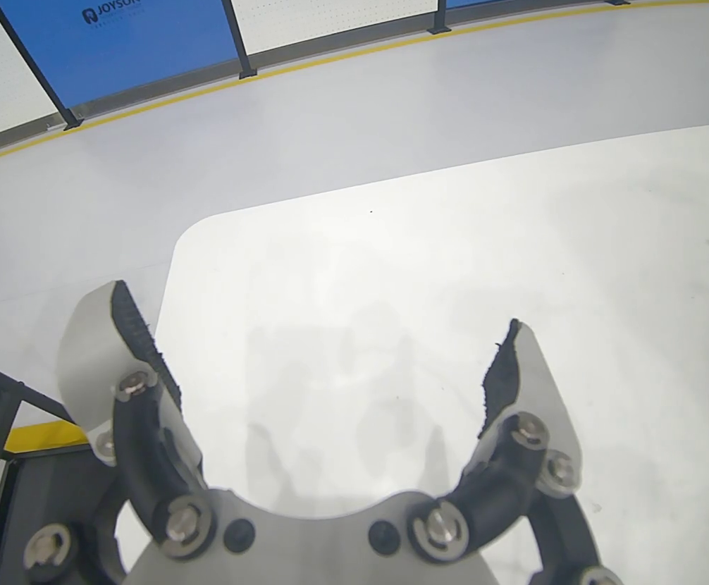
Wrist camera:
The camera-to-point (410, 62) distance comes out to 2.64 m.
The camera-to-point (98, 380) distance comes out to 0.08 m.
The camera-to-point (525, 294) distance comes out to 0.31 m.
